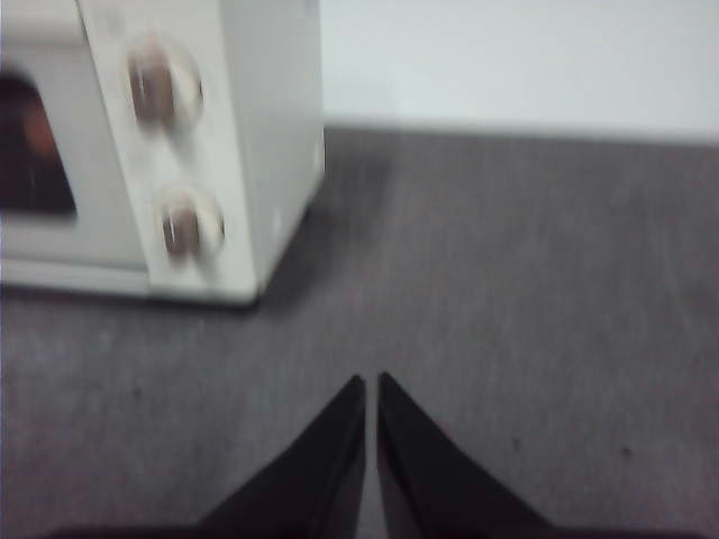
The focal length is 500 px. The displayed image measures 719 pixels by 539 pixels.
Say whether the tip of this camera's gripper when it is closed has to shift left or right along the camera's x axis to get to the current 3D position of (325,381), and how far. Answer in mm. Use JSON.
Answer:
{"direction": "left", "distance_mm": 25}

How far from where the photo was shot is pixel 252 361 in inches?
11.35

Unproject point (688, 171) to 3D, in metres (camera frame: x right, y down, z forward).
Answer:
(0.345, -0.105, 0.550)

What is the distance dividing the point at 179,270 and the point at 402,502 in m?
0.233

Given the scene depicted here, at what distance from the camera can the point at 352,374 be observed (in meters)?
0.282

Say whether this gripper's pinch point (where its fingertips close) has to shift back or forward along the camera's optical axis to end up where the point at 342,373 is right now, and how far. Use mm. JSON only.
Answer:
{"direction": "forward", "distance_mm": 160}

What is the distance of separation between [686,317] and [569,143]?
335mm

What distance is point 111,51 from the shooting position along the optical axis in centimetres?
22.4

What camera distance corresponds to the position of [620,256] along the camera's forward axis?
0.396m

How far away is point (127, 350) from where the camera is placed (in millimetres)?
293

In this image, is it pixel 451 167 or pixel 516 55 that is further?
pixel 516 55

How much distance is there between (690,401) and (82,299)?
1.205 feet

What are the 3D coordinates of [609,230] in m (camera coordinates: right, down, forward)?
(0.204, -0.032, 0.431)

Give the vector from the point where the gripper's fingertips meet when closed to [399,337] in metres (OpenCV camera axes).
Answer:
(0.018, 0.013, 0.186)

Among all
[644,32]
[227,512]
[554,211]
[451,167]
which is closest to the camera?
[227,512]

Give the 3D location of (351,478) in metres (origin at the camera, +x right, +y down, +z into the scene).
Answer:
(-0.003, 0.039, 0.094)

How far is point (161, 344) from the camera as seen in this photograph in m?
0.298

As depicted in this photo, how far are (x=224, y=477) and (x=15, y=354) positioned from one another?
0.156 meters

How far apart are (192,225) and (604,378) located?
239 millimetres

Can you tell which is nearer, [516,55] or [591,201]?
[591,201]

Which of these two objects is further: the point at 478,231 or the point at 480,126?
the point at 480,126

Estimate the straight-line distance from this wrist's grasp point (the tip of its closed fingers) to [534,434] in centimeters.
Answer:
16.1

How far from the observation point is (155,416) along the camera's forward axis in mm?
255

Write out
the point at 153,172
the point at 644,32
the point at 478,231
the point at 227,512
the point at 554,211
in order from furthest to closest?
the point at 644,32, the point at 554,211, the point at 478,231, the point at 153,172, the point at 227,512

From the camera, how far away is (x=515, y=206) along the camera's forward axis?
0.465 metres

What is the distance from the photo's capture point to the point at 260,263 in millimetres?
290

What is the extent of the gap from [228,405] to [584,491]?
17.4 cm
